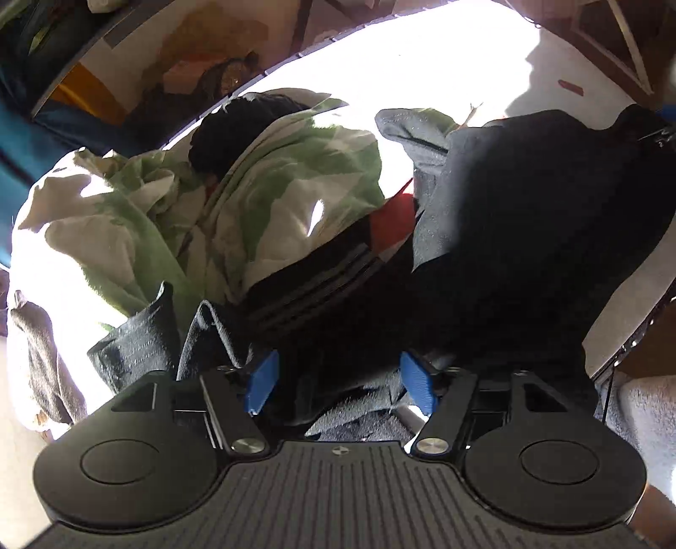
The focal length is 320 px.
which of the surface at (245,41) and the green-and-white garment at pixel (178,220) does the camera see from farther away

surface at (245,41)

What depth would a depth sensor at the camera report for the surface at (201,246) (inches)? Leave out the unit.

9.7

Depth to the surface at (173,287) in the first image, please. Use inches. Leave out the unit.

7.6

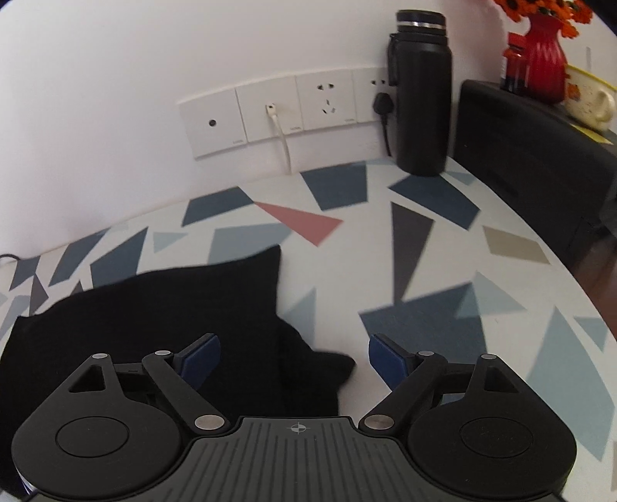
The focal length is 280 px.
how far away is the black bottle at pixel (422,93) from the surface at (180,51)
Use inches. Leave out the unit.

13.2

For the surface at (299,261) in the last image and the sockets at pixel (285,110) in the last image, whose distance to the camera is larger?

sockets at pixel (285,110) in the last image

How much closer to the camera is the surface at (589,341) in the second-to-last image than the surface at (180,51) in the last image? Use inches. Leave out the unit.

5.1

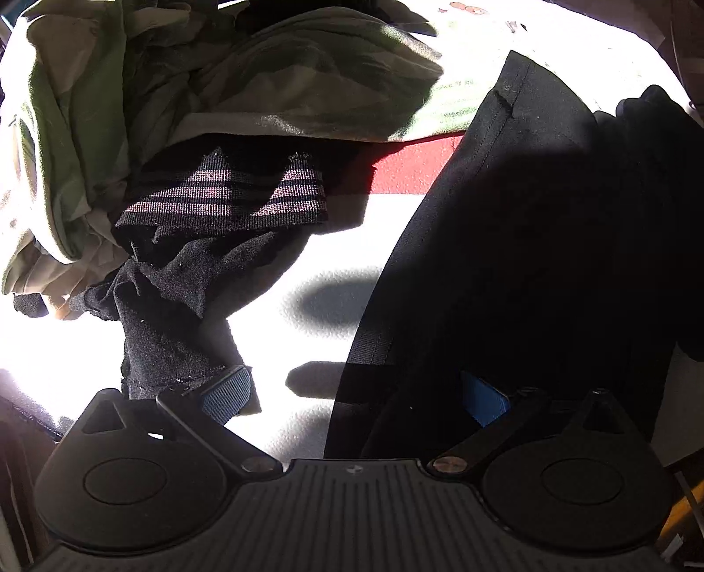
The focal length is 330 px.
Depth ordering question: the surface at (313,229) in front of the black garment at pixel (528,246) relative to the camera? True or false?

false

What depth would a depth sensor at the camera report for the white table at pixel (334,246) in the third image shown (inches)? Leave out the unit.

6.7

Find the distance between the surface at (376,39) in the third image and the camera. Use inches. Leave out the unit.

7.2

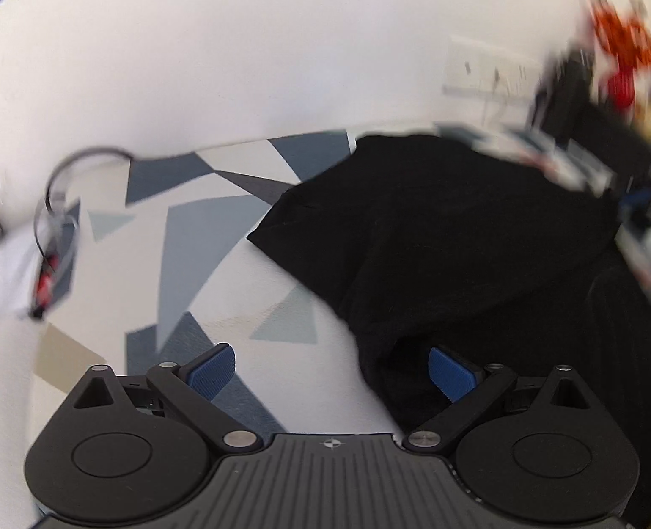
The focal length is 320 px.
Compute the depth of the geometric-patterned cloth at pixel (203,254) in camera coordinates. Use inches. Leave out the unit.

9.6

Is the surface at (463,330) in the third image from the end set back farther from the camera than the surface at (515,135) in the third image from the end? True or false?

false

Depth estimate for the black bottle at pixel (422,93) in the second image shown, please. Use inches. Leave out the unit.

12.1

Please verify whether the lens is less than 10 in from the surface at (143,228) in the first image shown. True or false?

true

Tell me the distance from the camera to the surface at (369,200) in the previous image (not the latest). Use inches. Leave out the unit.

6.9

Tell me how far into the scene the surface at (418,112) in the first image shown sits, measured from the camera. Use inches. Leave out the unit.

10.4

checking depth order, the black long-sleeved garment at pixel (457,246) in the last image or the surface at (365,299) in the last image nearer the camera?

surface at (365,299) in the last image

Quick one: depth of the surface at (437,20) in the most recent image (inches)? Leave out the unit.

13.4

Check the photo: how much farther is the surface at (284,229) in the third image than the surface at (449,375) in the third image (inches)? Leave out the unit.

1.2

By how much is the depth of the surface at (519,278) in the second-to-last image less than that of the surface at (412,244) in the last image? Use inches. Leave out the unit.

4.1

